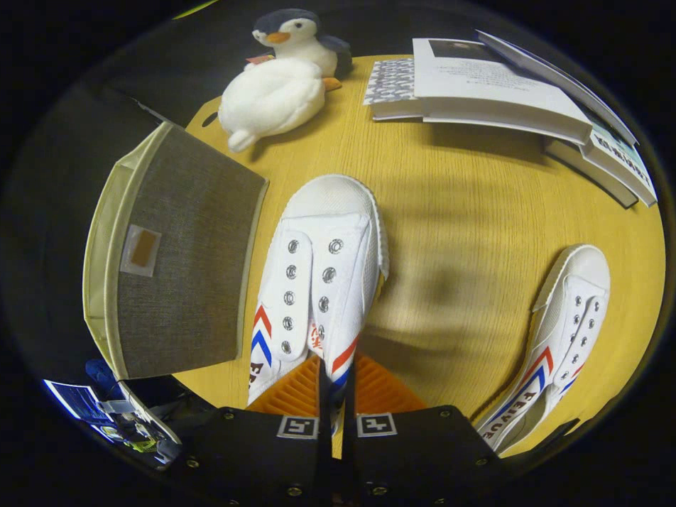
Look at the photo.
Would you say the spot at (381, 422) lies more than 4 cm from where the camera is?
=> Yes.
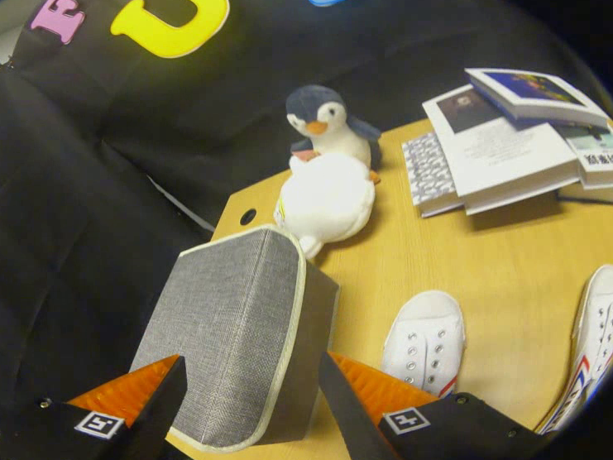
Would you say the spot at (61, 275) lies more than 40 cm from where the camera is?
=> Yes.
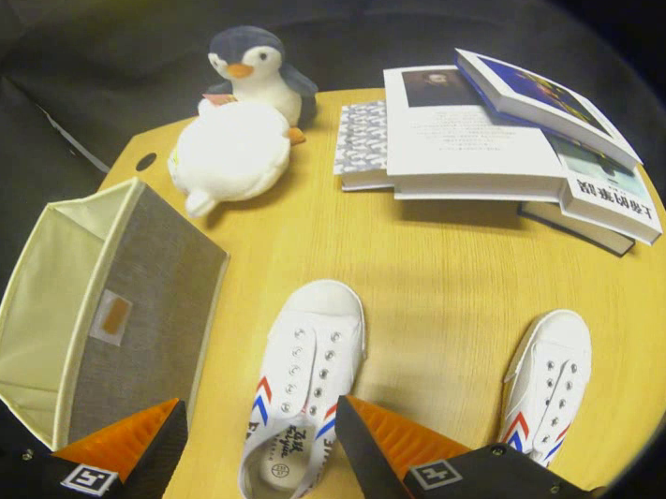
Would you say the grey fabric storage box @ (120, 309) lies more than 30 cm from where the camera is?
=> No.
